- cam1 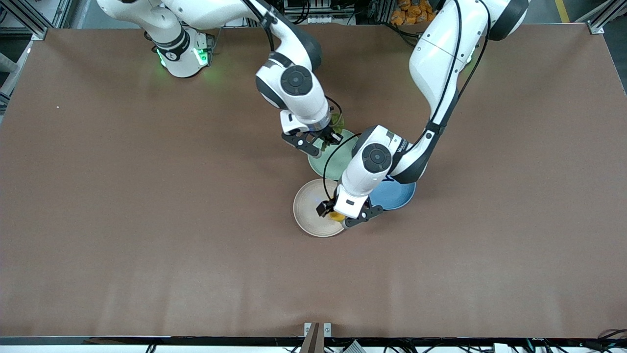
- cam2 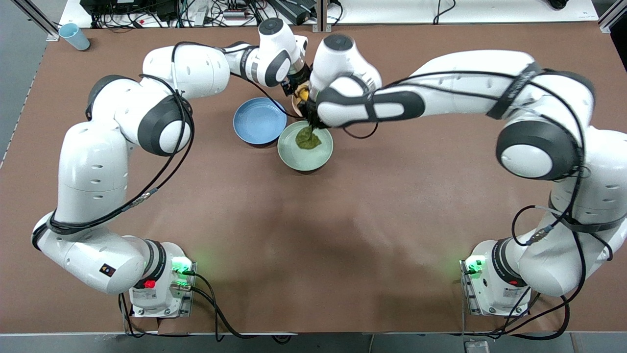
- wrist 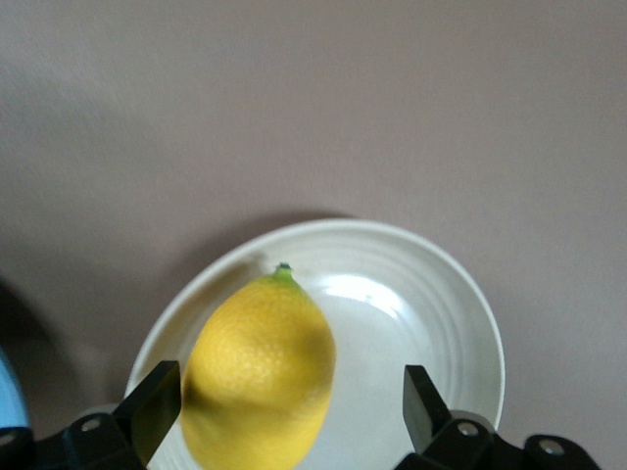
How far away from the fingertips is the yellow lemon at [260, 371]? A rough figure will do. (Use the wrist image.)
34 mm
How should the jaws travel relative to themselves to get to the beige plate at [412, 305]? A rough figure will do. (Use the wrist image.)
Right: 61 mm, then up: 24 mm, then forward: 40 mm
